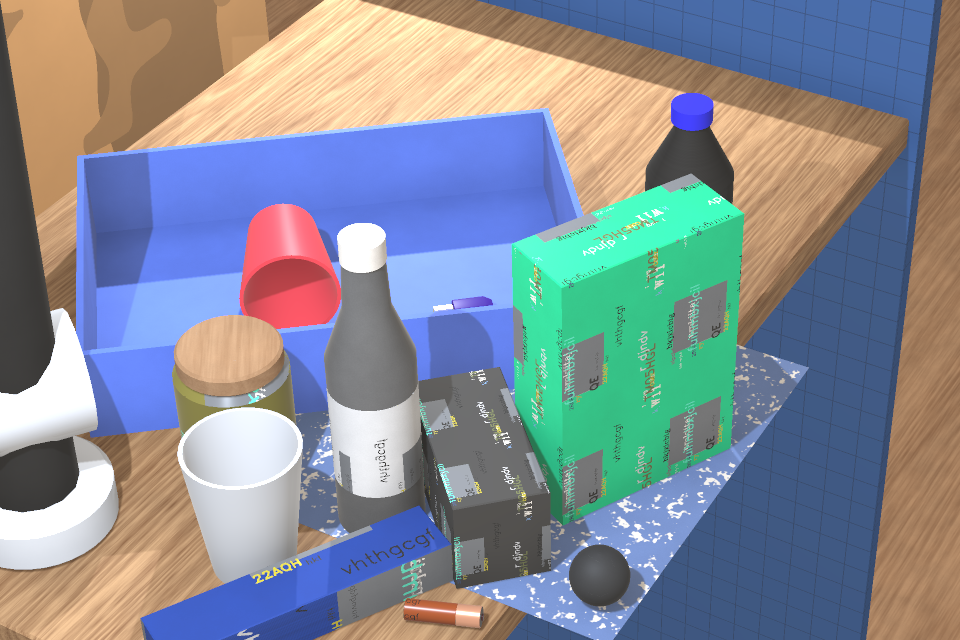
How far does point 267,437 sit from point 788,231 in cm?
51.8

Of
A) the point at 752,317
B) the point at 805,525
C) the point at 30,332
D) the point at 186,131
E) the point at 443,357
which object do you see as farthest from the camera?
the point at 805,525

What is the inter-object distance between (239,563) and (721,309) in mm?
359

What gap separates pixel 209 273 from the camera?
5.490ft

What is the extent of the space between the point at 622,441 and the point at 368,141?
40.8cm

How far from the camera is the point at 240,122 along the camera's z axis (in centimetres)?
185.7

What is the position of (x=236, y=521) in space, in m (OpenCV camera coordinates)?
(-0.155, 0.128, 1.347)

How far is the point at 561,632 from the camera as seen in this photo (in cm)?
247.4

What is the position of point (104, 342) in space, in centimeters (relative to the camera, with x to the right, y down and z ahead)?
(-28.5, 1.7, 160.6)

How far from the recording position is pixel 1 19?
1176mm

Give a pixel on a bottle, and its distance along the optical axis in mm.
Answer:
[372, 390], 1348 mm

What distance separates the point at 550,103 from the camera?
6.127 ft

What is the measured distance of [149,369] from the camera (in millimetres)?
1494

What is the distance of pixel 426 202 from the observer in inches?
68.66

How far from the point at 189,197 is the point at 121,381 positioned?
0.858 feet

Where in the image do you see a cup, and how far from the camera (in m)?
(248, 512), 1.342 m

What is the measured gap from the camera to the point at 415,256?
1684mm

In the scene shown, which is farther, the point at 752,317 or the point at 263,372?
the point at 752,317

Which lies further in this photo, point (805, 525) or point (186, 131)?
point (805, 525)
